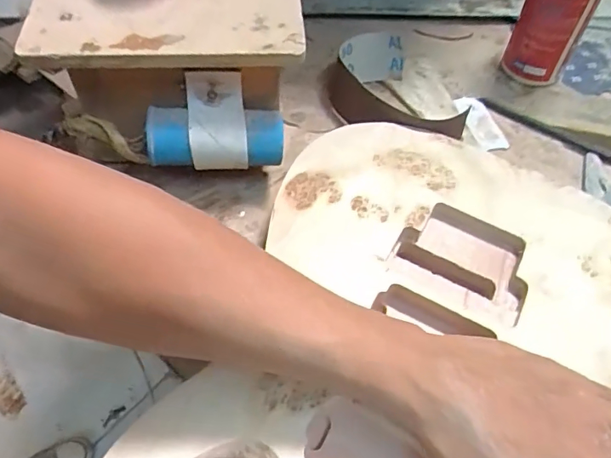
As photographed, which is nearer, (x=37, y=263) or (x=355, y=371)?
(x=37, y=263)

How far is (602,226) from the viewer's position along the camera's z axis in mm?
373

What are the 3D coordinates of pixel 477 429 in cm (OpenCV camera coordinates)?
(8.5, 9.8, 24.0)

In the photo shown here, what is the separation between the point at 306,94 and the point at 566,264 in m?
0.29

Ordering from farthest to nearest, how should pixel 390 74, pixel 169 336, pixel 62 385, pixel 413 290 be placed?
1. pixel 62 385
2. pixel 390 74
3. pixel 413 290
4. pixel 169 336

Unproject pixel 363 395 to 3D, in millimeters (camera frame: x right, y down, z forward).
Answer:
(30, 87, 255)

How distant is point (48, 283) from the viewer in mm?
216

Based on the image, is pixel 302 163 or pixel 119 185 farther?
pixel 302 163

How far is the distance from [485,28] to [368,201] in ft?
1.16

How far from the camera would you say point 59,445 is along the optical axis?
0.92 m

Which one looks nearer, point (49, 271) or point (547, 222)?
point (49, 271)

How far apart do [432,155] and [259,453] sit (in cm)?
26.6

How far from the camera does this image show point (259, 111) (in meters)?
0.40

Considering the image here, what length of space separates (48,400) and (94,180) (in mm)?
954

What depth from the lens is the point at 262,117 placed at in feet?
1.30

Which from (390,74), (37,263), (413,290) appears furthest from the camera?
(390,74)

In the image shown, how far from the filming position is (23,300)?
221 millimetres

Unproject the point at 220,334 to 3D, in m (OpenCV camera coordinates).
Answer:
(-0.040, 0.050, 0.232)

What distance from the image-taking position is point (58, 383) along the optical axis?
100.8 cm

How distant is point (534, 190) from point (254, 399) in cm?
27.3

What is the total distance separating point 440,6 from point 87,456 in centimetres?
95.5

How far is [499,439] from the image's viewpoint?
23.9 cm

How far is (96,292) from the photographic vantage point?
22.1 centimetres
